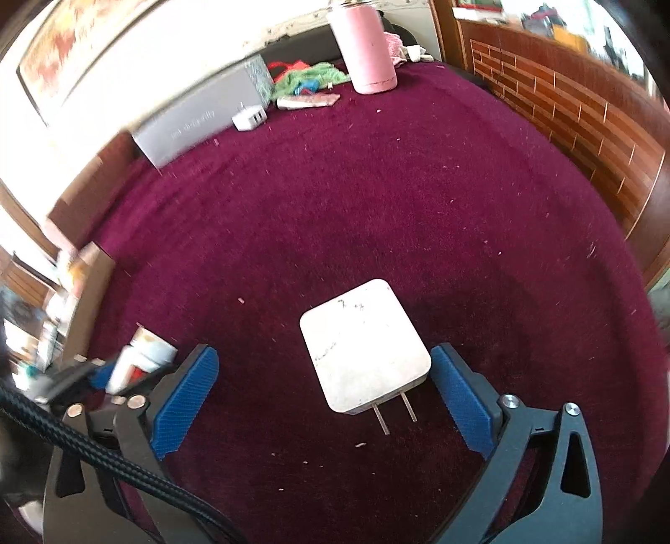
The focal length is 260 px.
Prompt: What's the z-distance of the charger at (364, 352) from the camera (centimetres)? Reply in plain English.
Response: From the viewpoint of this photo, the charger at (364, 352) is 9.9 centimetres away.

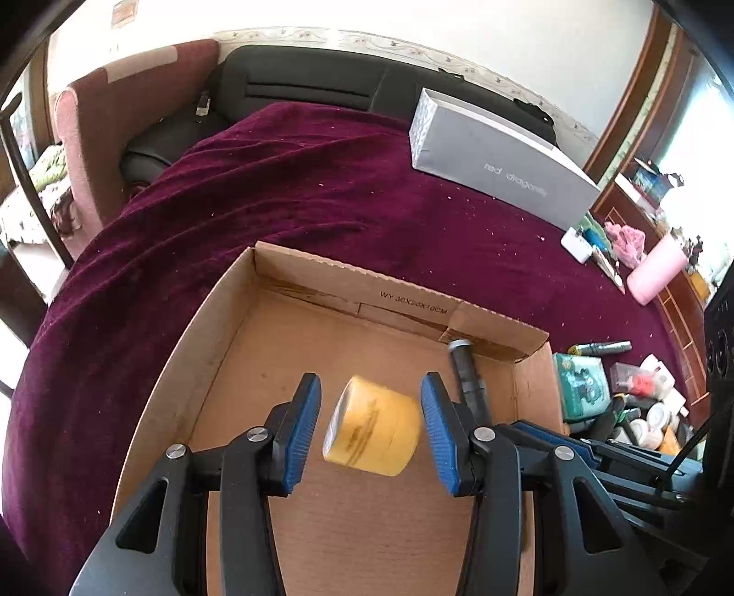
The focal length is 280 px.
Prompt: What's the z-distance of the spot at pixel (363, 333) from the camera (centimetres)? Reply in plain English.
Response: From the viewpoint of this photo, the spot at pixel (363, 333) is 16.6 centimetres away.

